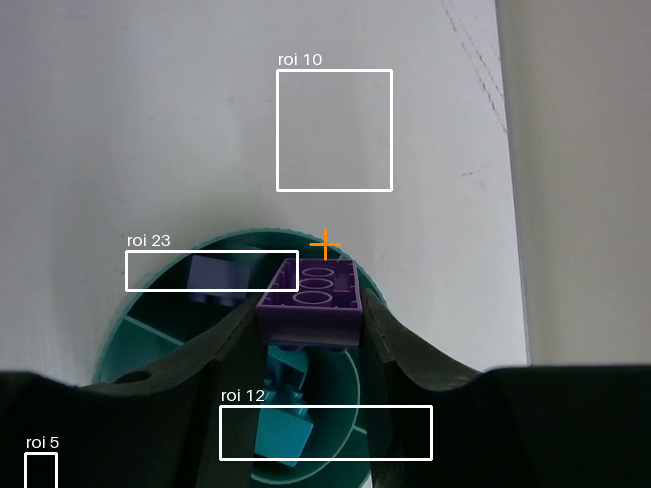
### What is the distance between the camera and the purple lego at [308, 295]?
141 mm.

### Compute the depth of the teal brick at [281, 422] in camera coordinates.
163 mm.

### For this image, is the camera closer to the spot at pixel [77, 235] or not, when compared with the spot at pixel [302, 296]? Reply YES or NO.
NO.

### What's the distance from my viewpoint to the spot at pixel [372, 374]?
91 mm.

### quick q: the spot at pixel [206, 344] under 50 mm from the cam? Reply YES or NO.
NO.

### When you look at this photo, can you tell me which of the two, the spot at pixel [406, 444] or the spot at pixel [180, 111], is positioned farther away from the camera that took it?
The spot at pixel [180, 111].

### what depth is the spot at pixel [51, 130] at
225 mm.

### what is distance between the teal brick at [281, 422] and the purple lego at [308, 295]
60 mm.

